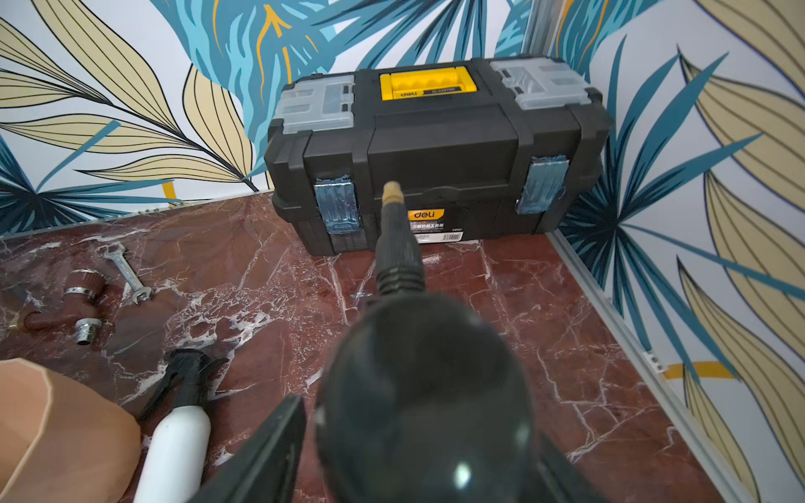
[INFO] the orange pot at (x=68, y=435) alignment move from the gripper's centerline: Left: 25.7 centimetres; down: 13.4 centimetres
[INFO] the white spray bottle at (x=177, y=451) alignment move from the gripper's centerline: Left: 20.4 centimetres; down: 18.8 centimetres
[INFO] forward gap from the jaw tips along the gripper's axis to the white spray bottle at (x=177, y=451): 9.1 centimetres
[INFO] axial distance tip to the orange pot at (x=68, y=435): 7.1 centimetres
